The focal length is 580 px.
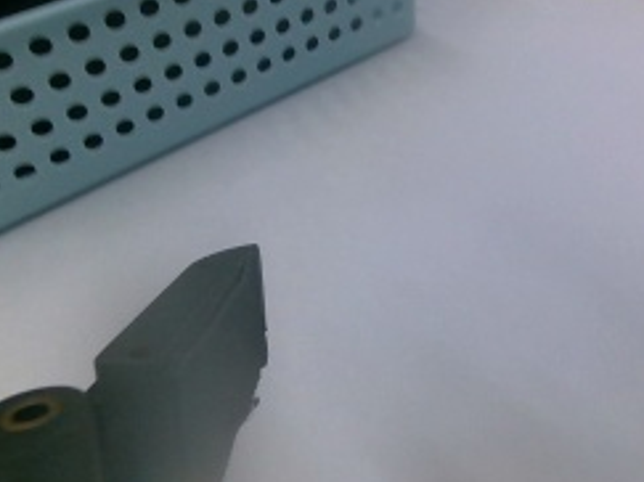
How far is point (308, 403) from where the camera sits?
0.194 meters

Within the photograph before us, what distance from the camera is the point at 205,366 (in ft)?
0.249

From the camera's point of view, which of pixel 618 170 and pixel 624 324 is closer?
pixel 624 324

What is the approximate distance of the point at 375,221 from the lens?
247 mm

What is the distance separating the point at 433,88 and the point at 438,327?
156 millimetres

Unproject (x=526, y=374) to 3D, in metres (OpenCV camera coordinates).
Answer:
(0.068, 0.045, 0.184)

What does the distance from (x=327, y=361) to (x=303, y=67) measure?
0.177 meters

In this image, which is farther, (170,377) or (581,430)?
(581,430)

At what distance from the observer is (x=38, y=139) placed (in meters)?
0.264

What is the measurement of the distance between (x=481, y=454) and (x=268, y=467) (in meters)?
0.065

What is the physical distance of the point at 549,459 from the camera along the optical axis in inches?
6.46

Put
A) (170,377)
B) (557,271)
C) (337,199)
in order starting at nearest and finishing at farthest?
(170,377), (557,271), (337,199)

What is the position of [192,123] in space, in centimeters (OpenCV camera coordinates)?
(-6.3, -5.9, 30.0)

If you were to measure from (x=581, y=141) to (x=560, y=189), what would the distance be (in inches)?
1.45

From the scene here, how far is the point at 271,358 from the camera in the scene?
8.22 inches

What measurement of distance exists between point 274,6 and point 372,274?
14.6 centimetres

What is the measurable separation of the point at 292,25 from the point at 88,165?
11.9 centimetres

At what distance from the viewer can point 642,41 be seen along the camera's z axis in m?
0.309

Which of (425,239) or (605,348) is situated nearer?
(605,348)

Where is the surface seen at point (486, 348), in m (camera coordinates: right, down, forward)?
(0.057, 0.037, 0.194)

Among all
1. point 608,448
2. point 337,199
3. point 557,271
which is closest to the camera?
point 608,448

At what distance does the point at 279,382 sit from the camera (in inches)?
7.93

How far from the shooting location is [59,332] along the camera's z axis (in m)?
0.236
